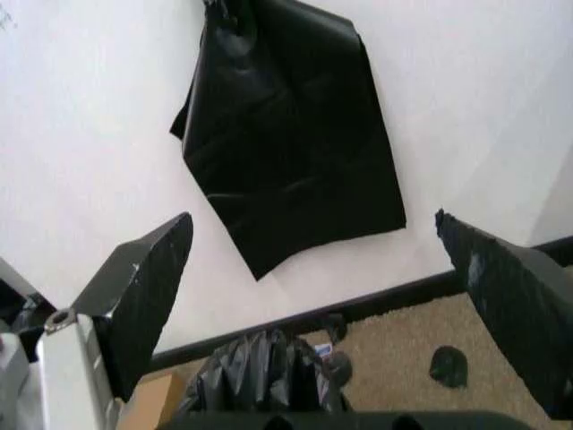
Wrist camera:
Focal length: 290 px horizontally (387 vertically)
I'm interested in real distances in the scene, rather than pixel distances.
- How far would I have to move to get from the point at (524, 38) to the point at (287, 264) in a straight line? Tell me briefly.
- Somewhere around 18.4 inches.
- How far off is the point at (476, 145) from whoever took this picture? Tell me briefly.
- It's about 17.8 inches away.
- The point at (218, 112) is how far from the camera? Tell me briefly.
- Depth: 16.9 inches.
